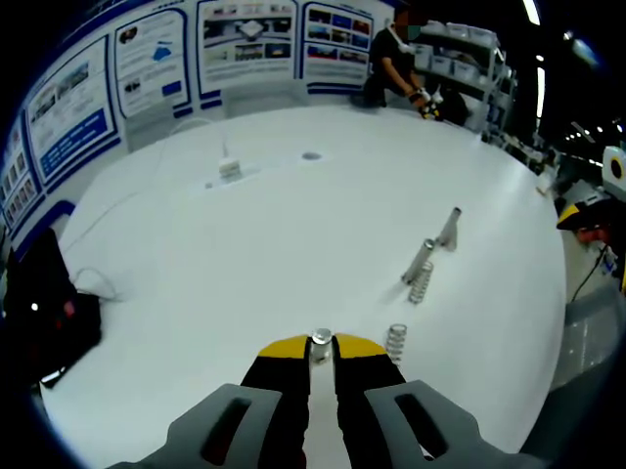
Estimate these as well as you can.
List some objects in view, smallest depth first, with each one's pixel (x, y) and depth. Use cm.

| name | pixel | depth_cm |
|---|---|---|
| metal spring | [396, 332] | 16.3 |
| metal spring | [417, 293] | 18.9 |
| silver metal rod | [447, 238] | 23.6 |
| white power adapter | [229, 166] | 30.2 |

